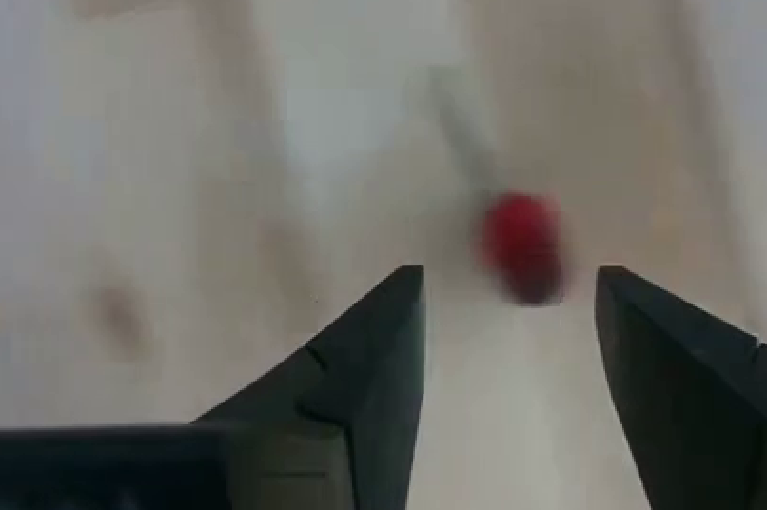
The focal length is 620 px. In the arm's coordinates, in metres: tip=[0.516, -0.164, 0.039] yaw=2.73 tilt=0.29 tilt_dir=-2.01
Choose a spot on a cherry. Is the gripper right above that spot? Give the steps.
Cherry: pixel (524, 244)
Spot straight below the gripper: (515, 258)
Gap right in the picture: about 0.002 m
Gap up in the picture: about 0.003 m
Picture right, in the arm's axes = (cos(yaw), sin(yaw)) = (cos(2.73), sin(2.73)) = (-0.916, 0.400)
Picture up, in the arm's axes = (-sin(yaw), cos(yaw)) = (-0.400, -0.916)
Move = gap right * picture right + gap up * picture up = 0.002 * (-0.916, 0.400) + 0.003 * (-0.400, -0.916) = (-0.003, -0.002) m
New position = tip + move = (0.516, -0.164) + (-0.003, -0.002) = (0.513, -0.166) m
Length of the move = sqrt((-0.003)^2 + (-0.002)^2) = 0.004 m
Lined up (within 0.02 m)? 0.004 < 0.02, so yes
